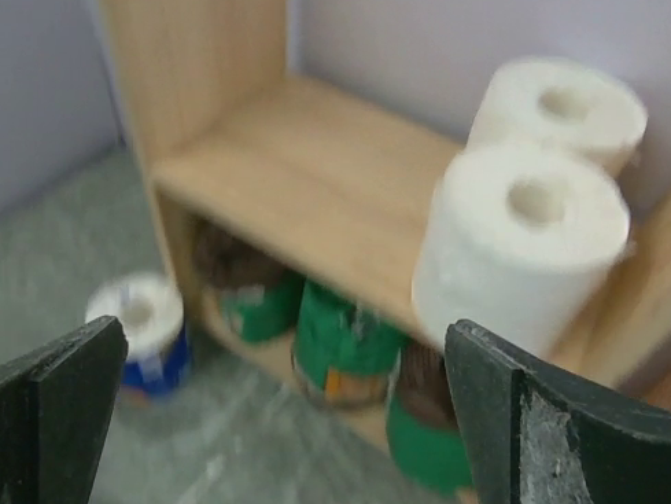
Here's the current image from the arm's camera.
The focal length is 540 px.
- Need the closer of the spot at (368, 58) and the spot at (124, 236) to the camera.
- The spot at (368, 58)
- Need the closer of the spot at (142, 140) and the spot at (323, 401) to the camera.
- The spot at (142, 140)
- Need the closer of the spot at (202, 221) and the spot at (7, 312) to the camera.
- The spot at (202, 221)
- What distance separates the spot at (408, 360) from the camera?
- 46.0 centimeters
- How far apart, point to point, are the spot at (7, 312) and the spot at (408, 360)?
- 53.5 centimeters
